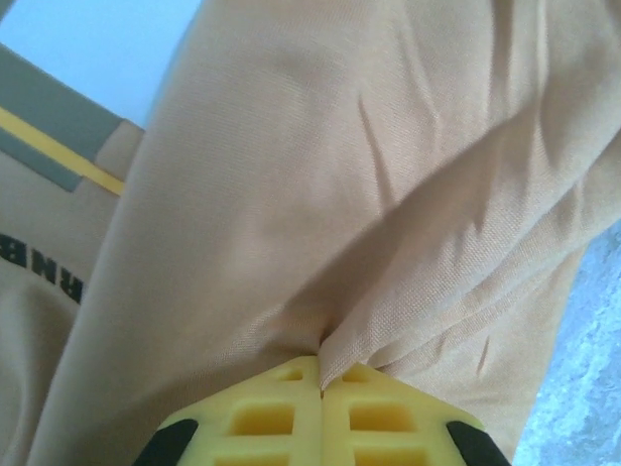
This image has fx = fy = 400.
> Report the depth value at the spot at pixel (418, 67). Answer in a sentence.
From where the picture was taken, the spot at pixel (418, 67) is about 8.2 cm away.
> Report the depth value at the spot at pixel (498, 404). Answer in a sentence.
From where the picture was taken, the spot at pixel (498, 404) is about 11.5 cm away.
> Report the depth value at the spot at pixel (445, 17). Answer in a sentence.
From where the picture was taken, the spot at pixel (445, 17) is about 8.1 cm away.
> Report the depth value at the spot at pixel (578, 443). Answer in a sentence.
From where the picture was taken, the spot at pixel (578, 443) is about 12.2 cm away.
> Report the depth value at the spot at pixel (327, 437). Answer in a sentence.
From where the picture was taken, the spot at pixel (327, 437) is about 5.9 cm away.
